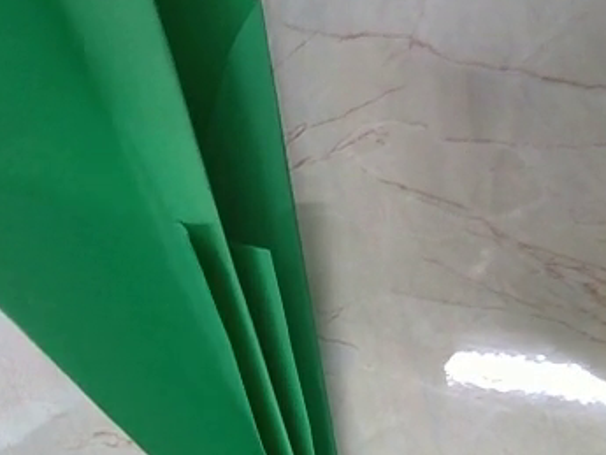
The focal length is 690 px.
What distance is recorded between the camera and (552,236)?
10.0cm

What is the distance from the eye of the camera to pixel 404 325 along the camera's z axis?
0.123 m

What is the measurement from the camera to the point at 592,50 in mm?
91

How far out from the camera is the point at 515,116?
0.100 metres

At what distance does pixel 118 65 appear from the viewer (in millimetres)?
134

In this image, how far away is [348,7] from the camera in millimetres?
117

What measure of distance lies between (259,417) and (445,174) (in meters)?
0.063

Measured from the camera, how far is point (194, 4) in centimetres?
13.5

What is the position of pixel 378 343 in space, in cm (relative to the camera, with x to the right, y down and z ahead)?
(1.4, 2.2, 12.9)

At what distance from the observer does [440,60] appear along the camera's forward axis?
10.7 centimetres

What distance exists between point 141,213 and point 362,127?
49 mm

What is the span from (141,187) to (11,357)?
13.0cm

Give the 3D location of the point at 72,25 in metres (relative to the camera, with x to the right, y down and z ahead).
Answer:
(-0.044, -0.039, 0.139)

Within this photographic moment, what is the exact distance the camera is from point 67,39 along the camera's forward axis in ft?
0.461

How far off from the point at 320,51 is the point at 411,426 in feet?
0.231

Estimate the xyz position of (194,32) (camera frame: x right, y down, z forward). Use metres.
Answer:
(-0.020, -0.037, 0.136)

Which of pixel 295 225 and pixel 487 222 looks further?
pixel 295 225

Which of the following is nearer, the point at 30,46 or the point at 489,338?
the point at 489,338

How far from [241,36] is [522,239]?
0.065 m

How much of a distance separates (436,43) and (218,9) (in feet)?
0.152

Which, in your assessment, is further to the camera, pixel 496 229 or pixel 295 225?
pixel 295 225
